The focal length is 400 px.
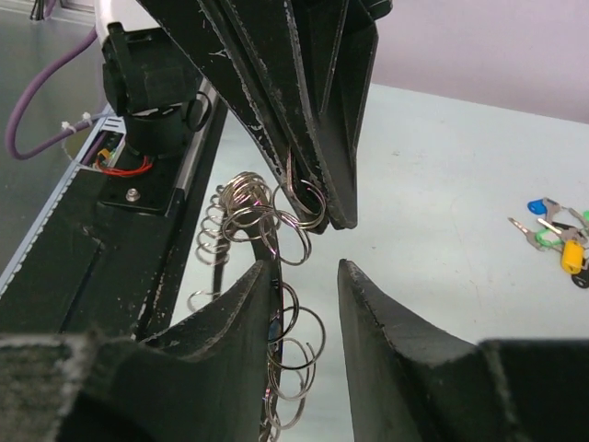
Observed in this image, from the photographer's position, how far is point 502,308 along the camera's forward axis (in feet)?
1.368

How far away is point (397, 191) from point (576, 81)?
47.3 centimetres

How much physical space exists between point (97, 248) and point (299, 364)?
0.221 metres

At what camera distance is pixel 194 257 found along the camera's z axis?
0.402 metres

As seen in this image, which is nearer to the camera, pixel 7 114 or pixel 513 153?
pixel 7 114

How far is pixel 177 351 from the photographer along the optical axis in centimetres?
6.8

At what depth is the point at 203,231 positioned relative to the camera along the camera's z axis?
1.365 ft

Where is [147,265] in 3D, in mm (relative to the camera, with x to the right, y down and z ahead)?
(-140, 43, 383)

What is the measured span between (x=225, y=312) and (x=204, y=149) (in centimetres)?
43.6

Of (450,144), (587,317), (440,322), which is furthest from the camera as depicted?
(450,144)

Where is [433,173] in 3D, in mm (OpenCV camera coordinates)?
(191, -65, 537)

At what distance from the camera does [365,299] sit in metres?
0.100

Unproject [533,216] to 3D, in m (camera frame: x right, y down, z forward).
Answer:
(0.317, -0.005, 0.513)

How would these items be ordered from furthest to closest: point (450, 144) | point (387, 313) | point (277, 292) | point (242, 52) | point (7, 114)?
point (450, 144) → point (7, 114) → point (277, 292) → point (242, 52) → point (387, 313)

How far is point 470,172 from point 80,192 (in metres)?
0.493

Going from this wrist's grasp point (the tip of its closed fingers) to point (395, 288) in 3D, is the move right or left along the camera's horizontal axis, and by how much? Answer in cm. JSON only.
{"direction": "right", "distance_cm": 10.2}

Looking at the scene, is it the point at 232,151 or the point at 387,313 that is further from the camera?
the point at 232,151

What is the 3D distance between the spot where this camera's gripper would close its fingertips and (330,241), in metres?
0.292

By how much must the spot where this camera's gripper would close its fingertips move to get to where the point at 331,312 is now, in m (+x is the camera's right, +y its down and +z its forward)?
(0.033, 0.072, 0.237)

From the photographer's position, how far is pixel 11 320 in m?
0.331

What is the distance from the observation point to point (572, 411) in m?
0.030

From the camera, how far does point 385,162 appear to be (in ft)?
1.760

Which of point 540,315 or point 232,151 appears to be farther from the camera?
point 232,151

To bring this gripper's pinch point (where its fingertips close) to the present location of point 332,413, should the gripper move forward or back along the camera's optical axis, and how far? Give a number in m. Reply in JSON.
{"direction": "forward", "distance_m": 0.178}

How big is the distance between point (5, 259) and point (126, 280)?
4.38 inches

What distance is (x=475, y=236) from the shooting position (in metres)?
0.476

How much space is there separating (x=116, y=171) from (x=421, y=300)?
35.6 centimetres
